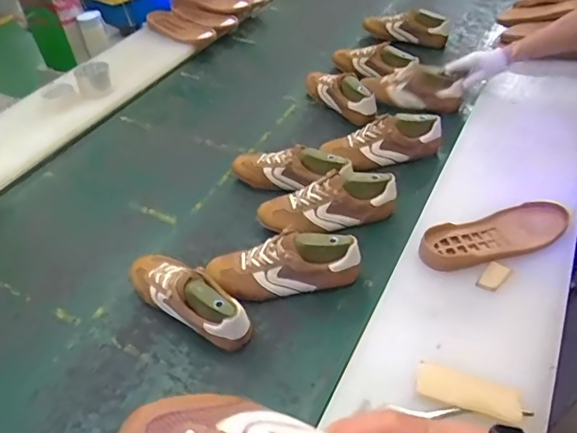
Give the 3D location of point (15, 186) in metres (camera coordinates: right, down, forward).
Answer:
(-0.606, -0.066, 1.070)

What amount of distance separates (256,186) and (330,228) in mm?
213

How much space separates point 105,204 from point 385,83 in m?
0.762

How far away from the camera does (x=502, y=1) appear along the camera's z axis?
1618 millimetres

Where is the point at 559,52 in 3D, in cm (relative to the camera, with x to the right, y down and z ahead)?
(65.2, -39.5, 118.6)

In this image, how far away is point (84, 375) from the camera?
74.0 centimetres

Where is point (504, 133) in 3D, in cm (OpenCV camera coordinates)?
(50.8, -19.4, 115.6)

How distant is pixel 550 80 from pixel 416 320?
813mm

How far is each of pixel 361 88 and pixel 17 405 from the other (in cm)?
93.9

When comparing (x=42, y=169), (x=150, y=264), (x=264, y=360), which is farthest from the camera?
(x=42, y=169)

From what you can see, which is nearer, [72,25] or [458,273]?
[458,273]

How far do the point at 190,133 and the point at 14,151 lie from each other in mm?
468

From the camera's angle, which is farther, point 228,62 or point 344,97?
point 228,62

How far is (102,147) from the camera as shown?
1.210m

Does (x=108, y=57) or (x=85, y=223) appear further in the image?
(x=108, y=57)

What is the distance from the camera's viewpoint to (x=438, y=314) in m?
0.717

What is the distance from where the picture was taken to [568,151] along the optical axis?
3.979 ft

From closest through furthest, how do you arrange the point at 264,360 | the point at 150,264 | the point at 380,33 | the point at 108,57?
the point at 264,360, the point at 150,264, the point at 108,57, the point at 380,33

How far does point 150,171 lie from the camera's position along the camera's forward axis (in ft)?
4.077

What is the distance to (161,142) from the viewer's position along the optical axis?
1233 millimetres

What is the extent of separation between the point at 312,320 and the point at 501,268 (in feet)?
1.000

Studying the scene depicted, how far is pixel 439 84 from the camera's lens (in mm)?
1205

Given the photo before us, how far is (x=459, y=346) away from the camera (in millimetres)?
677
